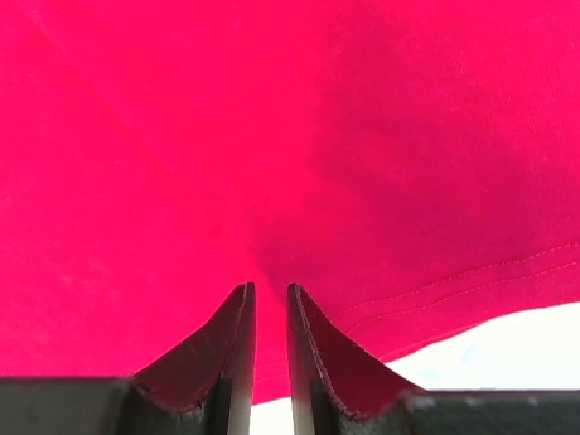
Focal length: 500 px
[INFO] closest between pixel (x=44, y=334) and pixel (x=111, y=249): pixel (x=111, y=249)
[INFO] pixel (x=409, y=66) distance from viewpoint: 128 mm
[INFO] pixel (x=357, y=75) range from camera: 131 mm
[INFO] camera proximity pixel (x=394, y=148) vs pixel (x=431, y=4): pixel (x=431, y=4)
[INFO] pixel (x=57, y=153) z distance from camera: 152 mm
